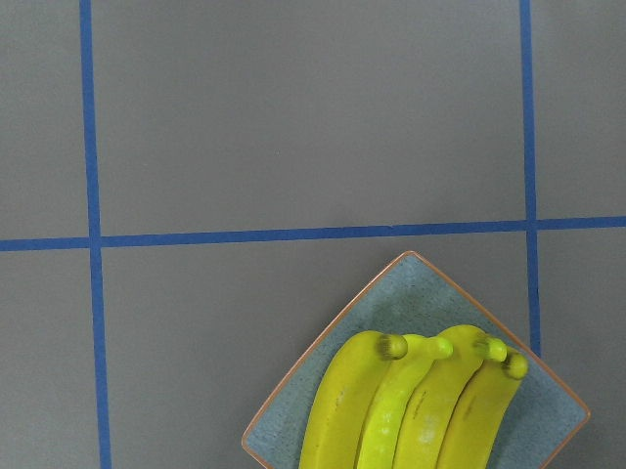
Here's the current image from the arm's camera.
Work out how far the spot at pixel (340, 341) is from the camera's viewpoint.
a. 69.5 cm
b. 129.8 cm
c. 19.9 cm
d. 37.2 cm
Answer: d
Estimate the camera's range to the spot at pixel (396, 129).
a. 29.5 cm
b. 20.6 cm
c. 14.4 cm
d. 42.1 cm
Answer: d
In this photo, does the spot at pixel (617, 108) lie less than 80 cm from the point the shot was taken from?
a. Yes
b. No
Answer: a
